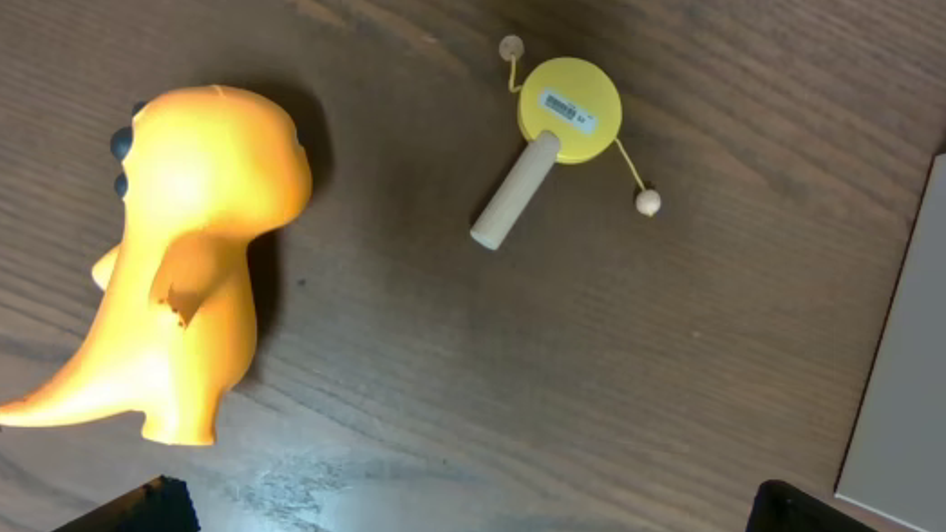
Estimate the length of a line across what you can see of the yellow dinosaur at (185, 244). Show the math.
True size: about 13.1 cm
Opposite edges: (107, 416), (254, 95)
Size in pixels = sqrt((254 - 107)^2 + (416 - 95)^2) = 353 px
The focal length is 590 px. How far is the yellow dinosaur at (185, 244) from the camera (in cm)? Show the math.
Distance = focal length * true size / size in pixels = 590 * 13.1 / 353 = 21.9 cm
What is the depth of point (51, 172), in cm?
26.2
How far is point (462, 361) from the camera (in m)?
0.279
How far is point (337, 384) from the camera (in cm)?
27.3
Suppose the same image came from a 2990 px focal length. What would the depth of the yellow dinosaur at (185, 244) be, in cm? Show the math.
Distance = focal length * true size / size in pixels = 2990 * 13.1 / 353 = 111.0 cm
